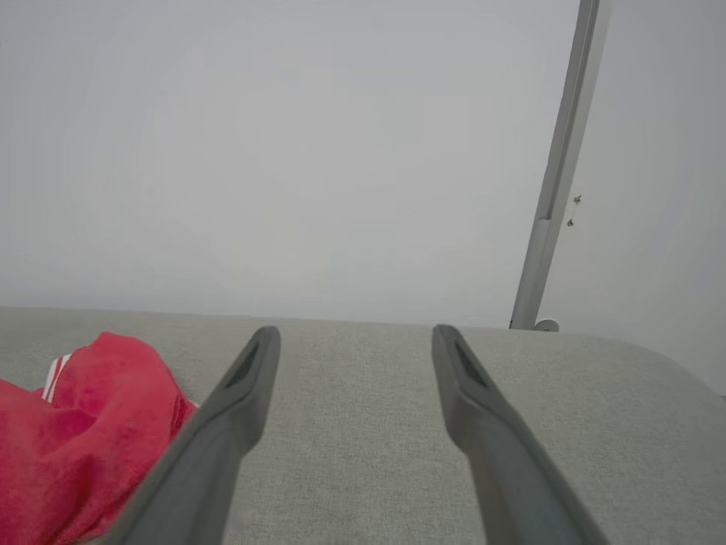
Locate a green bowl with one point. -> not visible
Guess how far the garment at (1,446) is from the lens. Report lengths in centimetres. -> 18.8cm
How far from the surface at (506,299) is the surface at (216,107)? Report lengths in centimetres. -> 53.1cm
